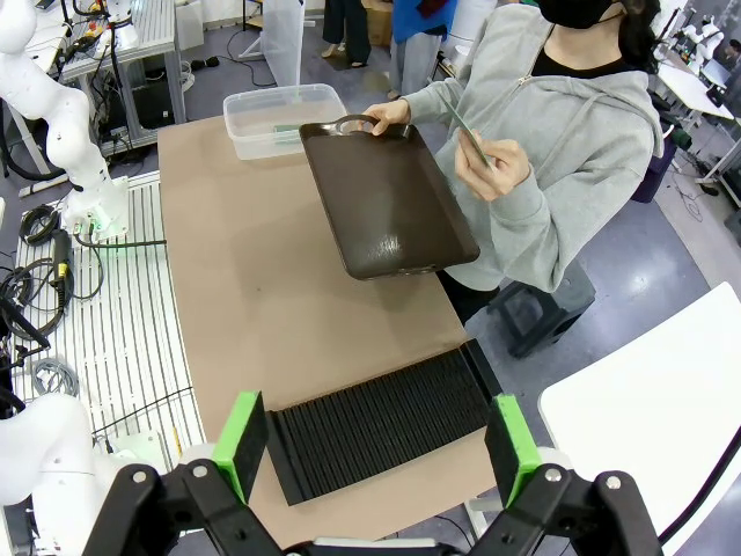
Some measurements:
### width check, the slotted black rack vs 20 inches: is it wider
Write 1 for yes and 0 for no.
0

